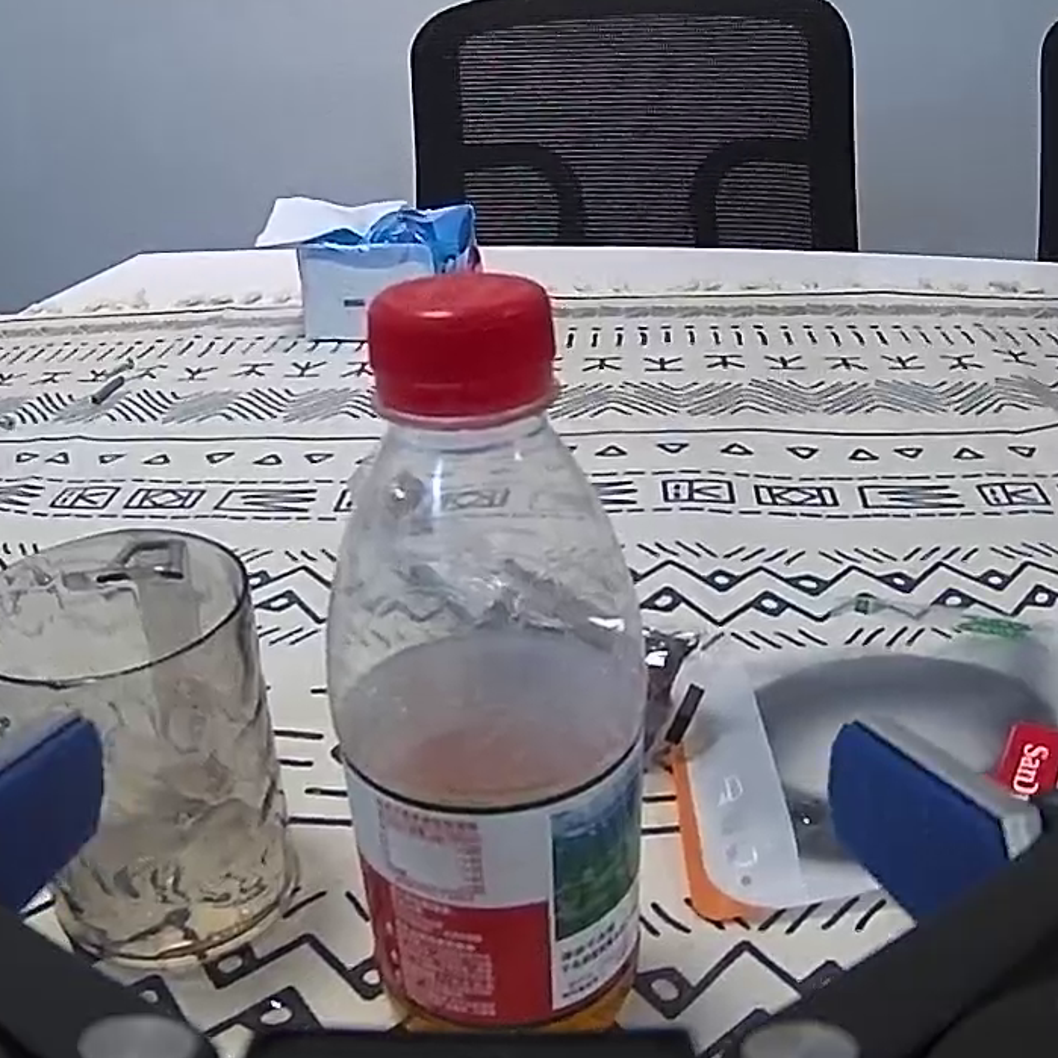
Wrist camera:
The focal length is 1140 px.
[INFO] the red cap distance from lens: 191 mm
[INFO] width (the red cap): 32 mm
